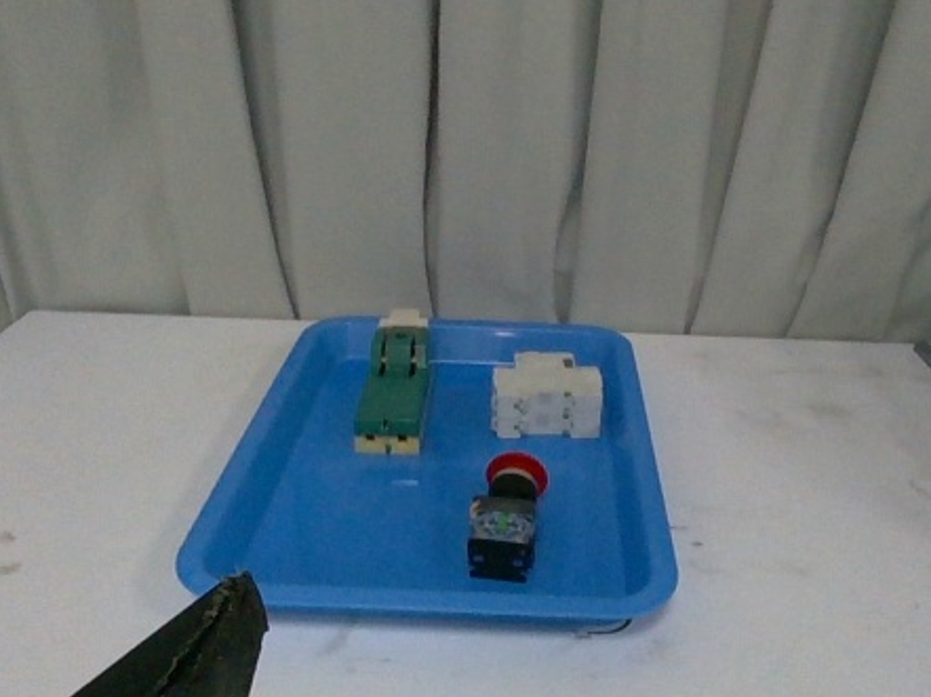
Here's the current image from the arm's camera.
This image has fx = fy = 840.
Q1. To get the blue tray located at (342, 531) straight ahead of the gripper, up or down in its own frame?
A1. down

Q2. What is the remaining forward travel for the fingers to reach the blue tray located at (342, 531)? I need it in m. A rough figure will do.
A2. around 0.32m

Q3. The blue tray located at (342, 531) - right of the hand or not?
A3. nope

